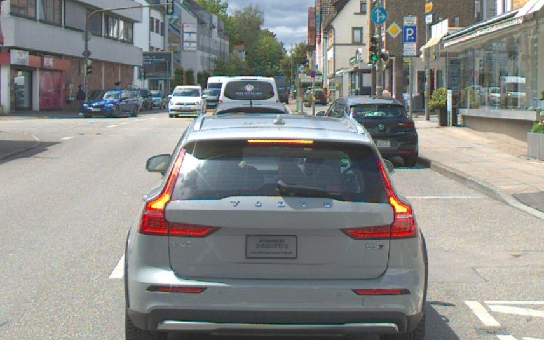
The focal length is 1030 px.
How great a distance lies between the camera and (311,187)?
293 inches

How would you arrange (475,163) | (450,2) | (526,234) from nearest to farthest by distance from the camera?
(526,234) → (475,163) → (450,2)

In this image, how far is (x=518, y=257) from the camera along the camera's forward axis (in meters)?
10.7

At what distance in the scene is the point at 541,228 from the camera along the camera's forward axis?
1285cm

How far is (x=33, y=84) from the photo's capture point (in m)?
62.7

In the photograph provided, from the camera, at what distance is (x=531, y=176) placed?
1782 cm

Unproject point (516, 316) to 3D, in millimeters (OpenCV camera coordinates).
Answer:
(1867, 1062, 7865)

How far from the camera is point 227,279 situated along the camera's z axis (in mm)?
5642

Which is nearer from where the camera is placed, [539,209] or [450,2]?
[539,209]

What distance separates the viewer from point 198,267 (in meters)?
5.66

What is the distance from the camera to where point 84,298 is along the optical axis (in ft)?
27.6

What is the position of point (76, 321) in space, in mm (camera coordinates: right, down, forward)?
(-1412, 1039, 7510)

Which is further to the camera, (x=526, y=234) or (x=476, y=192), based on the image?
(x=476, y=192)

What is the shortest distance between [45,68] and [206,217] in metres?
59.1

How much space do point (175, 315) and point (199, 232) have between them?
451 millimetres

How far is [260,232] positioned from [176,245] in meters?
0.48

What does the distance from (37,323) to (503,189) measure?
1032cm

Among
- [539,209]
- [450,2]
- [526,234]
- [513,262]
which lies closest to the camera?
[513,262]

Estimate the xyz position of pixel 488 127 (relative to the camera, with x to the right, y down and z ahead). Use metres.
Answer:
(6.45, -1.20, 30.43)

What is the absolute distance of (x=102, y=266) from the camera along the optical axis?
32.9 feet

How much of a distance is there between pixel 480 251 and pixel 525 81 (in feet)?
56.0

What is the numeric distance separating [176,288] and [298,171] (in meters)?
1.92

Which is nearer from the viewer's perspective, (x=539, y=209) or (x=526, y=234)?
(x=526, y=234)
